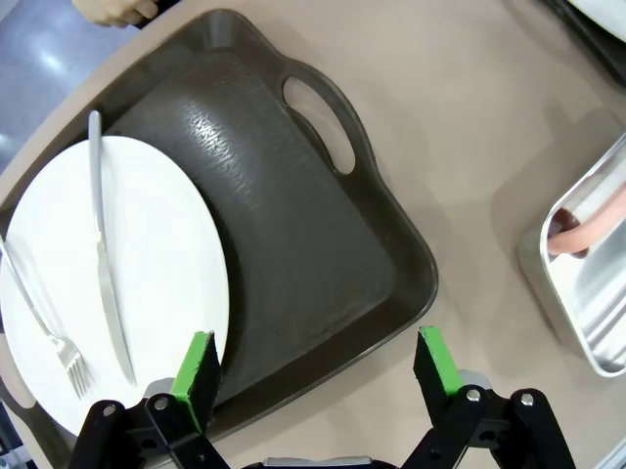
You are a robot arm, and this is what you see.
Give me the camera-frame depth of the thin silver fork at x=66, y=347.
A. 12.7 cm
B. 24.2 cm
B.
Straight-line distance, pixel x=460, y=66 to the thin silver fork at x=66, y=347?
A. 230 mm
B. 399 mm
B.
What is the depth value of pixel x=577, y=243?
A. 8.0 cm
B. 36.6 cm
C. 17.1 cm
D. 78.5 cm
C.
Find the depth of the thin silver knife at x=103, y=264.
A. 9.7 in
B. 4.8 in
A.
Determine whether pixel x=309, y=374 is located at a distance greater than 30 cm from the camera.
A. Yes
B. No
B.
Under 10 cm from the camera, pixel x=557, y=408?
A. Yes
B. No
B.
